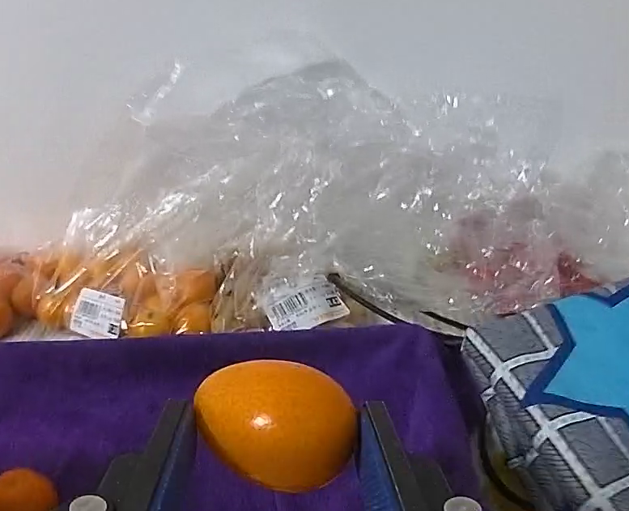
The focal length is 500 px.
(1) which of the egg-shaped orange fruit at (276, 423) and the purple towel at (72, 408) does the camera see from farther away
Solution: The purple towel is further.
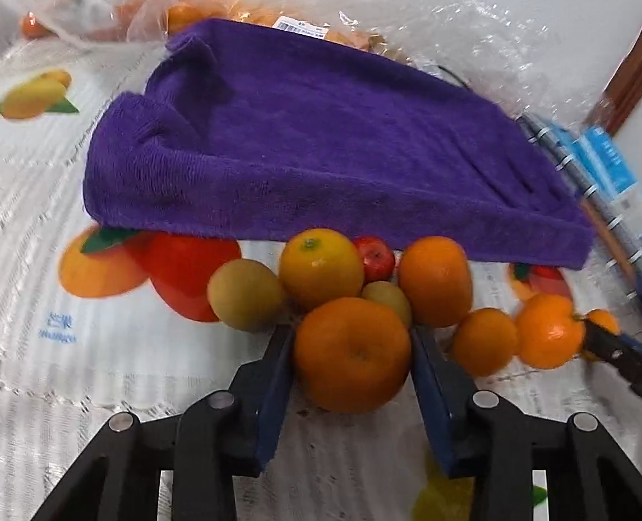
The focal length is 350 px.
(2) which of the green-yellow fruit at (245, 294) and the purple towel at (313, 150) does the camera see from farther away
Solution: The purple towel is further.
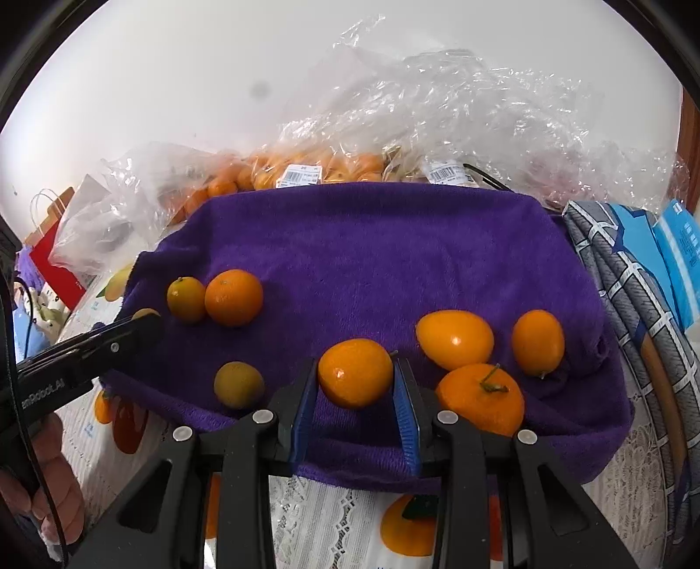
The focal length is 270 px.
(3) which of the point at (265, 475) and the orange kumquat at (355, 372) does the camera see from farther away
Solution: The orange kumquat at (355, 372) is further.
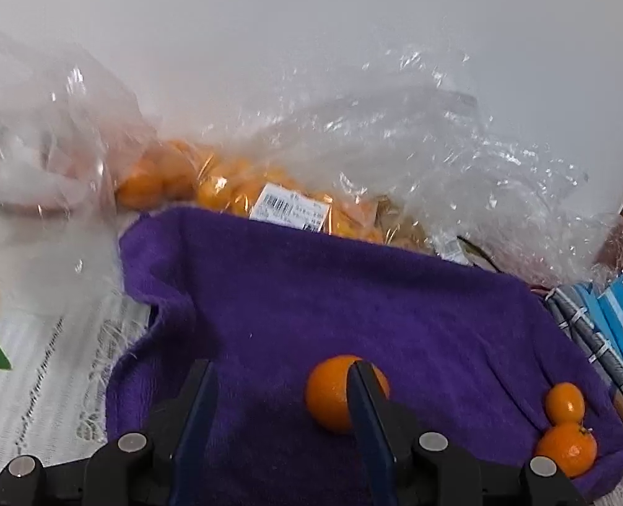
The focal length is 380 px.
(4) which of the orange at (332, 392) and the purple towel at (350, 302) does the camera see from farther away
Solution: The purple towel is further.
